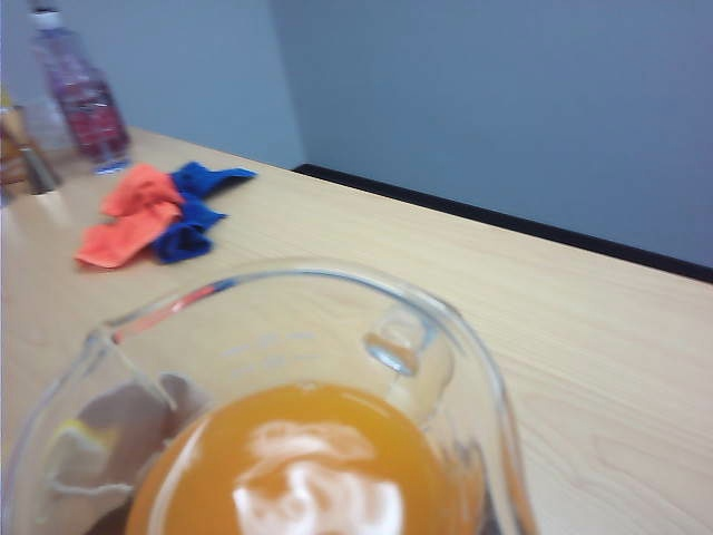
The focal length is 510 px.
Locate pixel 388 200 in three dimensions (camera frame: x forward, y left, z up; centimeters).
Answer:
(62.4, -3.1, 8.1)

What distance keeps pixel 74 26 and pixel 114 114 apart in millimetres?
1187

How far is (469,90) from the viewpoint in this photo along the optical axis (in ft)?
5.852

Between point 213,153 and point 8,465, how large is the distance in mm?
607

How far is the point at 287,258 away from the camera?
0.538m

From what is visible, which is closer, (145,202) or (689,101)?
(145,202)

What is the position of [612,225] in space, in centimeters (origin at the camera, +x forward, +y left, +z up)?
(171.0, -83.7, 13.5)

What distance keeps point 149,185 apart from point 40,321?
191 mm

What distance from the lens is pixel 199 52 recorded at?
6.934 feet

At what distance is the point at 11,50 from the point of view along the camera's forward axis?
1.506 metres

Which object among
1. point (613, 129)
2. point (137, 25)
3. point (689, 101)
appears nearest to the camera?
point (689, 101)

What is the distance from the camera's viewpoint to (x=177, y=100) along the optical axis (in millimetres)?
2101

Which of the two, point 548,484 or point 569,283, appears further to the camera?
point 569,283

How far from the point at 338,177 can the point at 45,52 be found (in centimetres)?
192.1

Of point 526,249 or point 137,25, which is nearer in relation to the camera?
point 526,249

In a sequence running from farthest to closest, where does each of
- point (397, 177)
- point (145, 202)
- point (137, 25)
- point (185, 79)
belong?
point (397, 177), point (185, 79), point (137, 25), point (145, 202)

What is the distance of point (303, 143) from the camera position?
270.7 centimetres

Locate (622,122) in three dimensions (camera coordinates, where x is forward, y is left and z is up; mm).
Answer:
(1492, -759, 421)

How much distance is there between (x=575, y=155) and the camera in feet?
5.421

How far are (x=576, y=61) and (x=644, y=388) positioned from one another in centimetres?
139.0

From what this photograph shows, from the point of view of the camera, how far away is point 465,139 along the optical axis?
192.3cm

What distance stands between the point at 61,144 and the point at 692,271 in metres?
1.766

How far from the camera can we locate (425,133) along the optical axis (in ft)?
6.726
